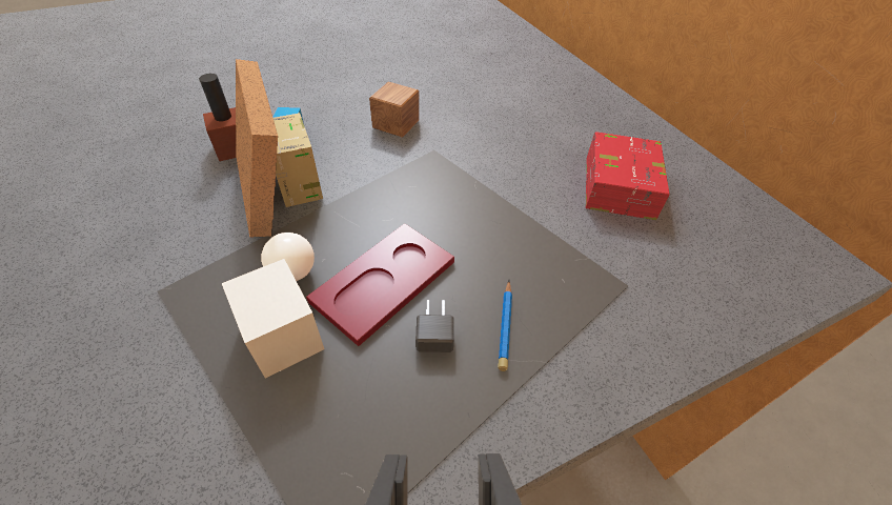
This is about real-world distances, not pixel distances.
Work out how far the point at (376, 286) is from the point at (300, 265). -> Around 7 centimeters.
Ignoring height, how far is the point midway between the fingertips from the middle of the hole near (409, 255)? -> Around 24 centimeters.
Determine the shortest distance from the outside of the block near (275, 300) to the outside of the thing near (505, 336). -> Around 14 centimeters.
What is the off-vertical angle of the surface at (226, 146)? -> Around 0°.
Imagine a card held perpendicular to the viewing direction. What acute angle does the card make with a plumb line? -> Around 48°.
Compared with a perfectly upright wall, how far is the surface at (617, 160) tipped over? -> Around 90°.
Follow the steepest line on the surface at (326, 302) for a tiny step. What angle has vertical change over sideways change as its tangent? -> Around 0°.
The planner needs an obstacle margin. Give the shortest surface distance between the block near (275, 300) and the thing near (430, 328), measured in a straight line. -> Around 7 centimeters.
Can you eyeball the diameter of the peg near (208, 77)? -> Around 2 centimeters.
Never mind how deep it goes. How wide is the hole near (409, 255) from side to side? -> Around 3 centimeters.
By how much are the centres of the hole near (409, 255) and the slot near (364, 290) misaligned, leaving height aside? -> Around 5 centimeters.
